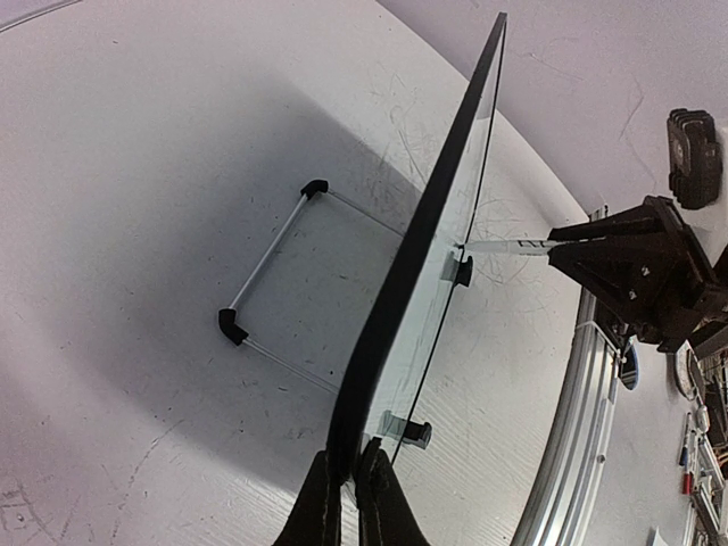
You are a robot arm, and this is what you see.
lens-to-spot at pixel (261, 56) distance (mm)	376
camera-to-spot at pixel (61, 213) distance (mm)	216
farther from camera (the spot at pixel (112, 333) vs the spot at pixel (197, 59))	spot at pixel (197, 59)
range to the spot at pixel (606, 295) (mm)	219
depth at the spot at pixel (316, 26) (mm)	454
the spot at pixel (613, 406) distance from lens (mm)	409
